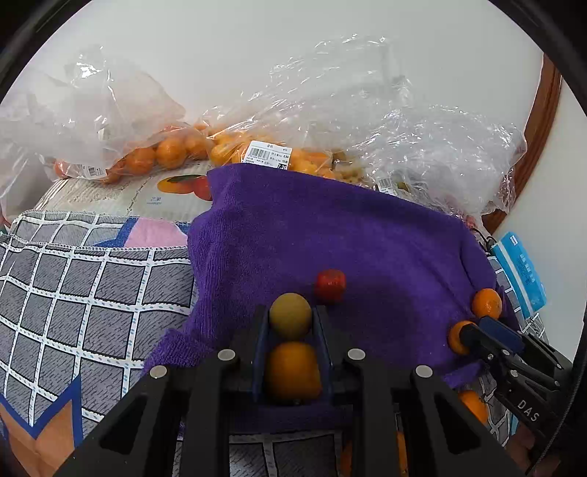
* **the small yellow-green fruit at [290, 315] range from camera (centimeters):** 11.0
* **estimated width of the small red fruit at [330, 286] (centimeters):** 2.2
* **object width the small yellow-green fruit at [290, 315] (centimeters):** 2.3
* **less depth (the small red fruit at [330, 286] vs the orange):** orange
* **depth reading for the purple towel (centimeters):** 22.6
